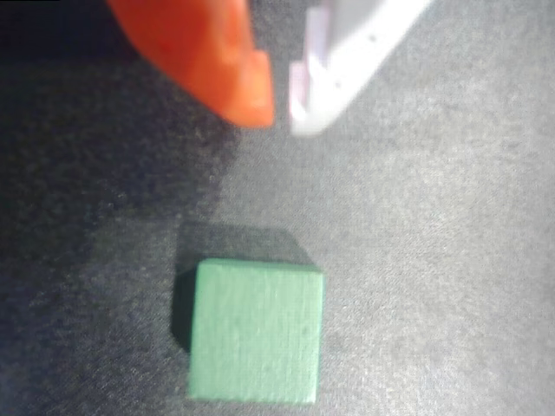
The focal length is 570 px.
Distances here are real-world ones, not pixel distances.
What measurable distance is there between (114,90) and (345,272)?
5.6 centimetres

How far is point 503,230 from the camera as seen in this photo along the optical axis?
0.120 meters

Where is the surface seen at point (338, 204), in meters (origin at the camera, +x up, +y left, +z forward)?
(0.000, -0.008, 0.112)

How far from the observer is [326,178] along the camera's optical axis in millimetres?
112

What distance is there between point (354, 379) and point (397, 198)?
0.121 ft

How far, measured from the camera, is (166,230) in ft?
0.347

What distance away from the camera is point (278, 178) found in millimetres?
110

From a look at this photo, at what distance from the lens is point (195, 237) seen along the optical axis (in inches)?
4.22

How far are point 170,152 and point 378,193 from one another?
0.041 m

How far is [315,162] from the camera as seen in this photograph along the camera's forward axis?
4.37 inches

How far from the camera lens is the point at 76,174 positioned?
4.03 inches

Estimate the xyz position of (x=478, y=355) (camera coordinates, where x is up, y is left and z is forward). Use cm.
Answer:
(-3.2, -3.8, 11.7)

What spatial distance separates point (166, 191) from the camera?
0.106m

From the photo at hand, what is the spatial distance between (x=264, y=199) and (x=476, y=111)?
0.049m

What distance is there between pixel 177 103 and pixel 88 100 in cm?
1.6

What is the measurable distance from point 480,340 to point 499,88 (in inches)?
2.13

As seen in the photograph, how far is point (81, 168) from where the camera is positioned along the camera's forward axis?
103 millimetres

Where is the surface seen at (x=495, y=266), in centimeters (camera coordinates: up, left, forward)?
(-1.3, -4.2, 11.9)
